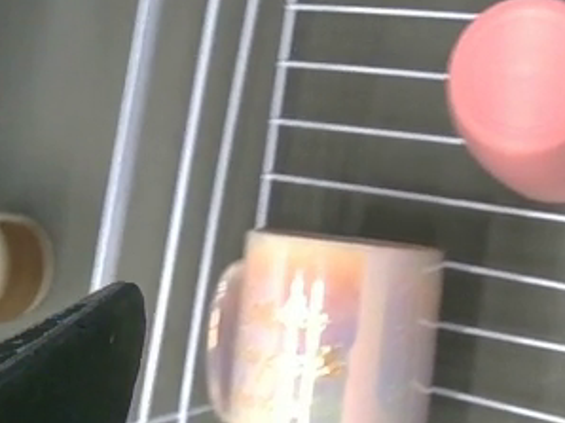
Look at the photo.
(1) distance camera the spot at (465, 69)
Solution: I'd estimate 24.6 cm.
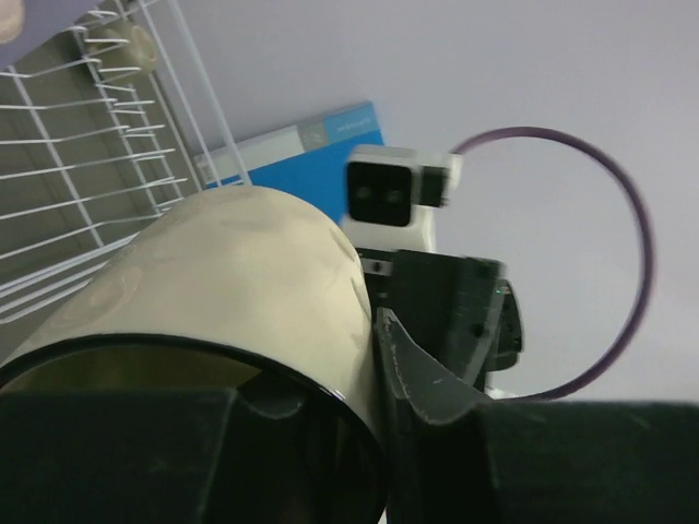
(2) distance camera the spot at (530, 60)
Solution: I'd estimate 63.4 cm.
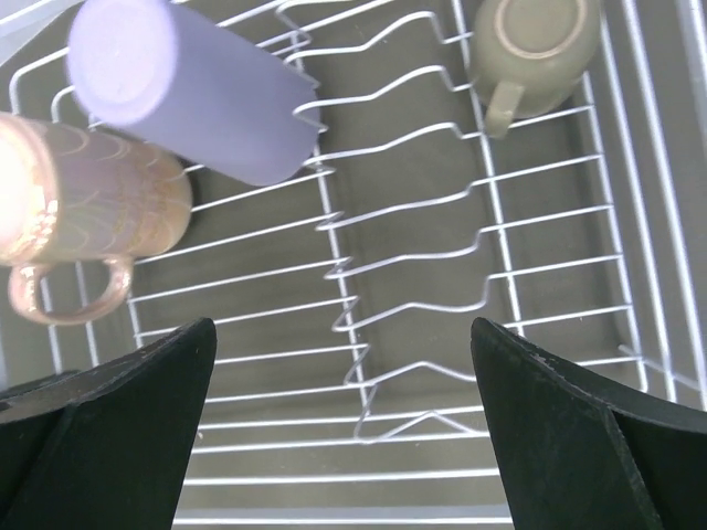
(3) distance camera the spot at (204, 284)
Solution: I'd estimate 35.2 cm.
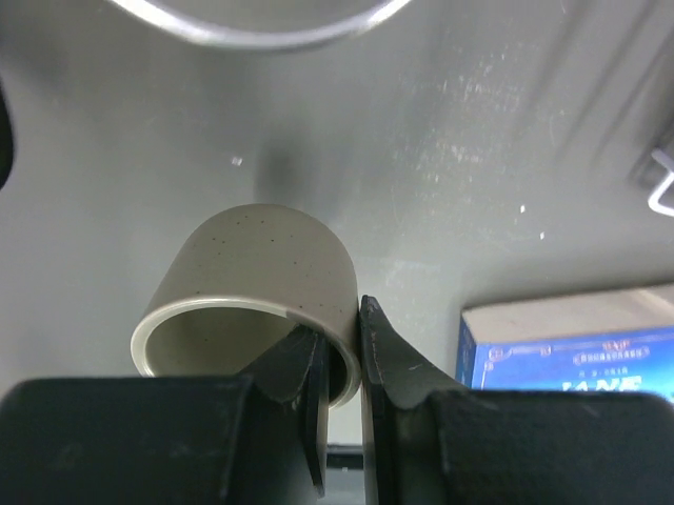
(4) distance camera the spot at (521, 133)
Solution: I'd estimate 16.7 cm.
